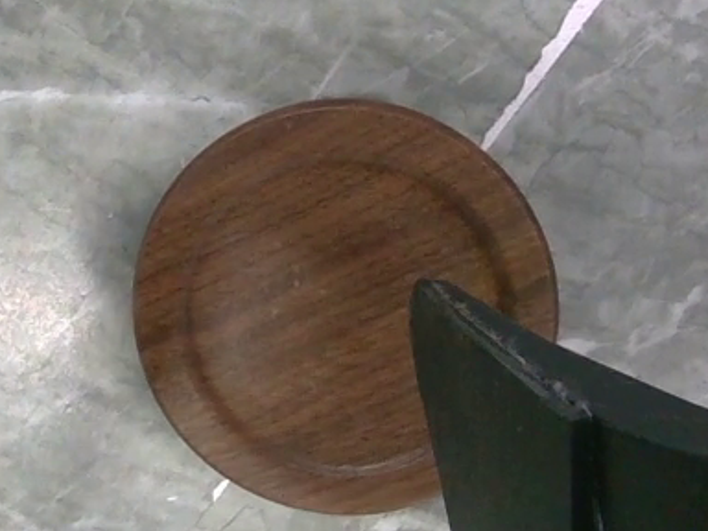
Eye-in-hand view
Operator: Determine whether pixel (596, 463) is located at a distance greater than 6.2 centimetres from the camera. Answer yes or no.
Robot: Yes
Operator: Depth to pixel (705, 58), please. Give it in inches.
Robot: 6.8 inches
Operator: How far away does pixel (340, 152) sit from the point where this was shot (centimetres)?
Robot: 17.0 centimetres
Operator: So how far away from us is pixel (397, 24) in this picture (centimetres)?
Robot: 17.0 centimetres
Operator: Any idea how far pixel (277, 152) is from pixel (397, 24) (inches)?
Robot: 1.5 inches
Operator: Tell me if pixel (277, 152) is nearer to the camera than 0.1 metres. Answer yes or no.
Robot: No
